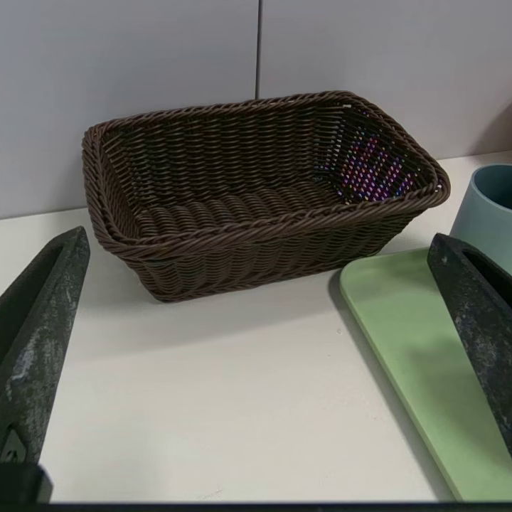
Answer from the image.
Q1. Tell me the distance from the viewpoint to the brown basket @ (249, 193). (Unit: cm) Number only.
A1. 52.3

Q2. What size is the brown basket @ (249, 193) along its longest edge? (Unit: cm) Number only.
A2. 29.4

